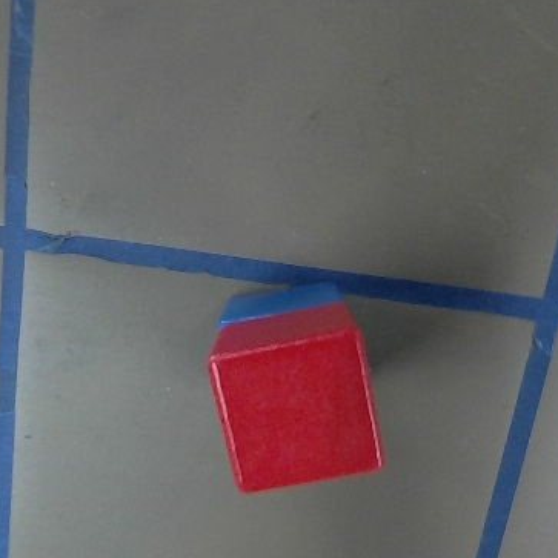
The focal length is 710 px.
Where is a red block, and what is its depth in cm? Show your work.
Location: (289, 374)
Edge pixels: (219, 413), (370, 383)
Apparent size = √((370 − 219)² + (413 − 383)²) = 154 px
Real size ≈ 4.9 cm
Depth = focal length × real size ÷ apparent size = 710 × 4.9 ÷ 154 = 22.6 cm
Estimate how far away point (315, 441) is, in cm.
23.1
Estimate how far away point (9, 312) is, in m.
0.329
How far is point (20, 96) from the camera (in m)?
0.303
